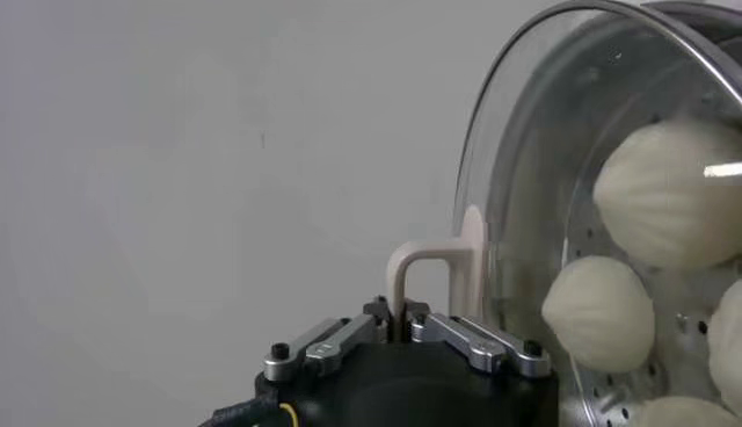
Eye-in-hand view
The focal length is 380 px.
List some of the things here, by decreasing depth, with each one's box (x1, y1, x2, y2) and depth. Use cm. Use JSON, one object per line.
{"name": "white steamed bun", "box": [541, 256, 655, 372], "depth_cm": 23.9}
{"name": "white steamed bun", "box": [594, 121, 742, 269], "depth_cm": 18.1}

